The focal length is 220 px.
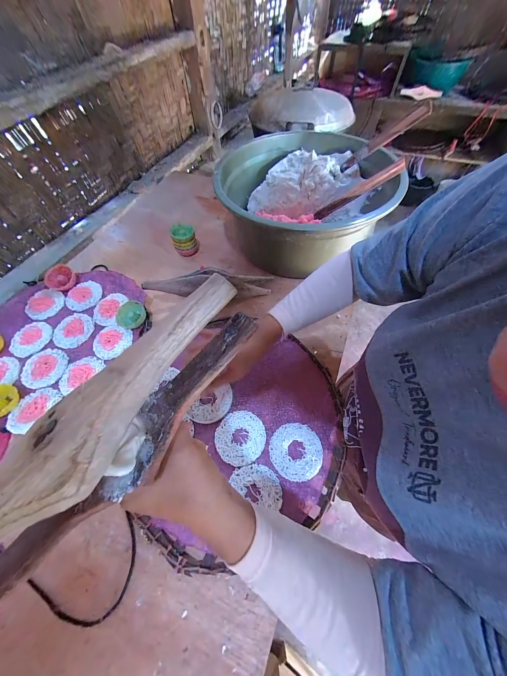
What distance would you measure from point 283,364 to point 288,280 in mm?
236

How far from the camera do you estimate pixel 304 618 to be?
0.18 metres

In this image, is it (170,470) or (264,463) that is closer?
(170,470)

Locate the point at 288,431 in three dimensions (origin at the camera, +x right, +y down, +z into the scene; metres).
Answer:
(0.057, 0.154, 0.366)

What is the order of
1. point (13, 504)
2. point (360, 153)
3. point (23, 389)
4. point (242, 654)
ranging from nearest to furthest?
point (13, 504), point (242, 654), point (23, 389), point (360, 153)

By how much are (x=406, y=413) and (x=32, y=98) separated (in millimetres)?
889

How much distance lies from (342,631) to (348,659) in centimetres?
2.0

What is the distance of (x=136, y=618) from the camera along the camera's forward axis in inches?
10.60

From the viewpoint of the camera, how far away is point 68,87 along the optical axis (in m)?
0.51

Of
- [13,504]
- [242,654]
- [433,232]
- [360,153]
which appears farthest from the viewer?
[360,153]

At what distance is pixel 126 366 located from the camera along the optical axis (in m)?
0.14

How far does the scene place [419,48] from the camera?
1.24 m

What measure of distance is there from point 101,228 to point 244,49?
1.12m

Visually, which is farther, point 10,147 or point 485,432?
point 10,147

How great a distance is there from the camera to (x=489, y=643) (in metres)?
0.14

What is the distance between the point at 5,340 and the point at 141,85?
85.6 cm

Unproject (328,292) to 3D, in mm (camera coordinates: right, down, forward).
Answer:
(117, -71, 346)

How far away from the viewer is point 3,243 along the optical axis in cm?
57.2

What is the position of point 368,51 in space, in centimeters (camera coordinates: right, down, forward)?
(63.0, -156.8, 121.6)

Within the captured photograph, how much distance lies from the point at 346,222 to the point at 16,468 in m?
0.50

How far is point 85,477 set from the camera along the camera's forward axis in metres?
0.12

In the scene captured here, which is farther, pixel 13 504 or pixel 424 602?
pixel 424 602

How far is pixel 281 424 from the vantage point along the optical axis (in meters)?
0.38
